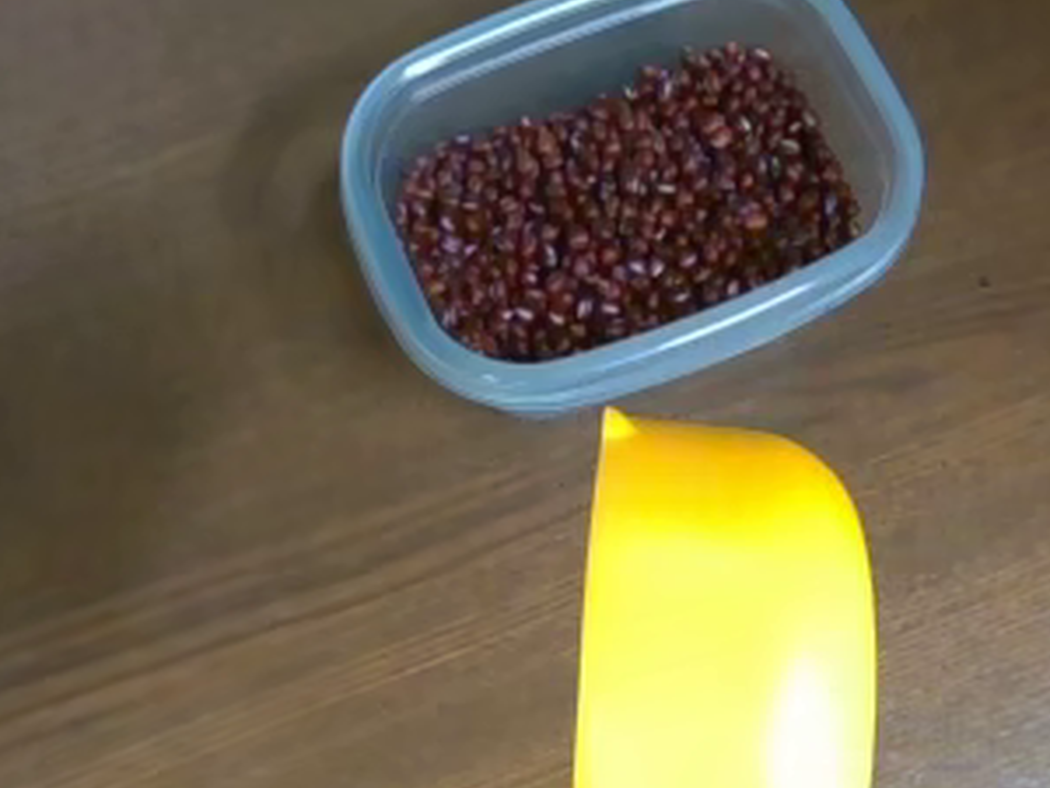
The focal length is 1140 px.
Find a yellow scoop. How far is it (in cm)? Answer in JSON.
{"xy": [726, 719], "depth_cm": 9.5}
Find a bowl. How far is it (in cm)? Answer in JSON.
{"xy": [561, 47], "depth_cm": 34.5}
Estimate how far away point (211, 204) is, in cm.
40.0
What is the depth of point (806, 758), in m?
0.10
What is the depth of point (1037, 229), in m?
0.41
